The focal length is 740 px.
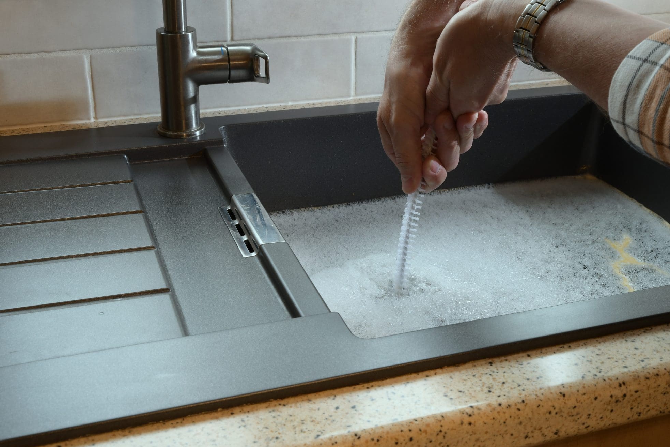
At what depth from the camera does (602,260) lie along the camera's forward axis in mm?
988

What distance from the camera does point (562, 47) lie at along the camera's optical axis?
56 centimetres

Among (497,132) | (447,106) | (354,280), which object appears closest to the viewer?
(447,106)

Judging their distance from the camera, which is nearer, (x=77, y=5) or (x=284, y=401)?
(x=284, y=401)

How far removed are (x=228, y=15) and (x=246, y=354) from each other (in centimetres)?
62

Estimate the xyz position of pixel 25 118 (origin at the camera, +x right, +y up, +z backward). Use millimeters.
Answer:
(-413, 140, -990)

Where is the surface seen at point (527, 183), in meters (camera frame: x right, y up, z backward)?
(0.31, 0.06, -1.18)

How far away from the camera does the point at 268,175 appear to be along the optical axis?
3.42 feet

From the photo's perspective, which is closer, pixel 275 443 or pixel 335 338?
pixel 275 443

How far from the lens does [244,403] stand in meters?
0.50

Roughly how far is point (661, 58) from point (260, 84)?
691mm

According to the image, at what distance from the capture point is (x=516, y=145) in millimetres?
1156

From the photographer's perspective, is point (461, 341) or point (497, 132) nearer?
point (461, 341)

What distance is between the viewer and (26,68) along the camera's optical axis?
0.96 meters

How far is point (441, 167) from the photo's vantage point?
32.7 inches

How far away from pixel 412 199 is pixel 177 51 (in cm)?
34

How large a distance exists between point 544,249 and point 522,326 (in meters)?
0.45

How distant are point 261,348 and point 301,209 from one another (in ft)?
1.75

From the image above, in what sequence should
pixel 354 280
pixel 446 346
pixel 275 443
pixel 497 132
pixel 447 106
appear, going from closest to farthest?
1. pixel 275 443
2. pixel 446 346
3. pixel 447 106
4. pixel 354 280
5. pixel 497 132

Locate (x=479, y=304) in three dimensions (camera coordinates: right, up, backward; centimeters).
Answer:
(17, -10, -87)

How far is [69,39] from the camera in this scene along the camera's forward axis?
38.0 inches

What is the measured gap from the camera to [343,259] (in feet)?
3.21

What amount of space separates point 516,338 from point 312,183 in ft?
1.82
